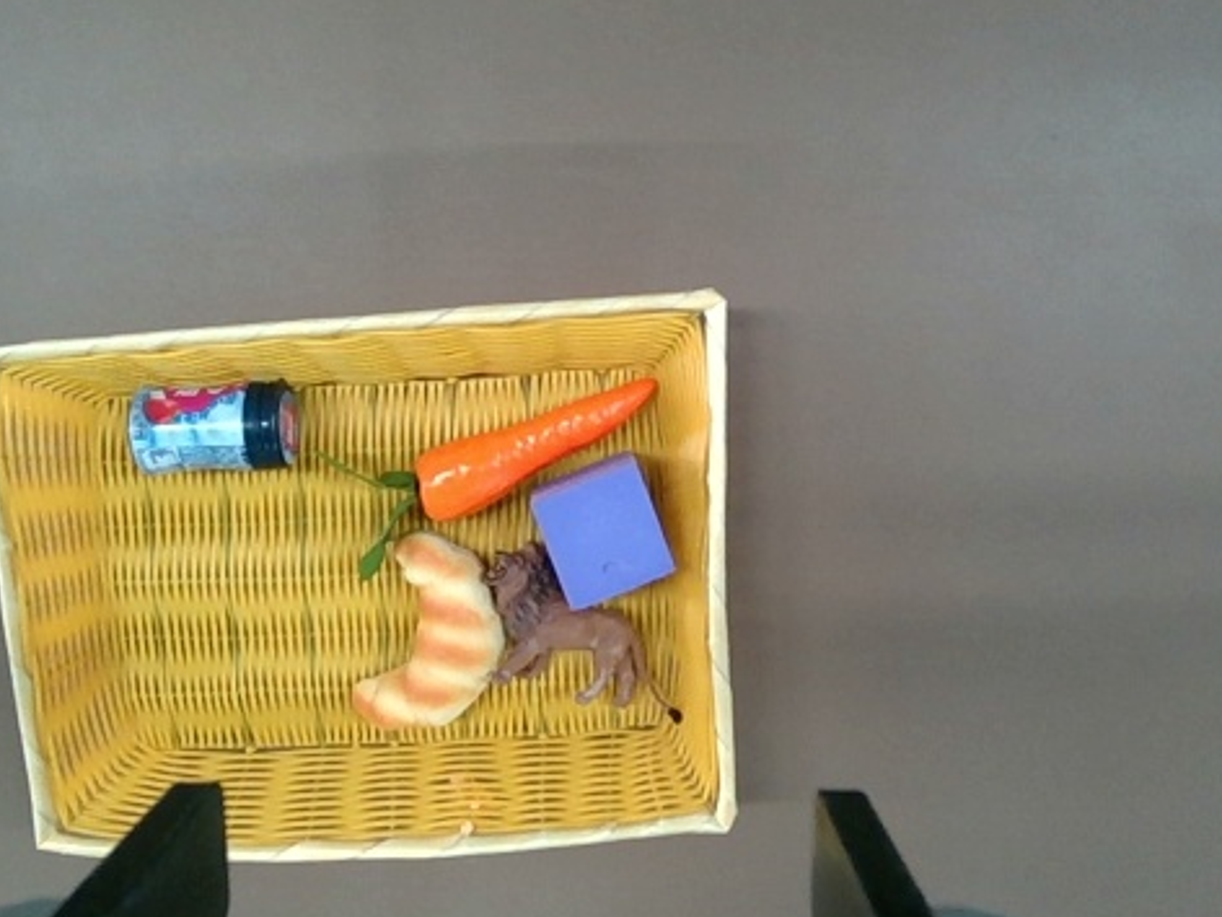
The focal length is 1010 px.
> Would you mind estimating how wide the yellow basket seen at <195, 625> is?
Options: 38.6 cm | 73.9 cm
38.6 cm
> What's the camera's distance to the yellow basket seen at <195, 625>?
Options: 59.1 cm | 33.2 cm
59.1 cm
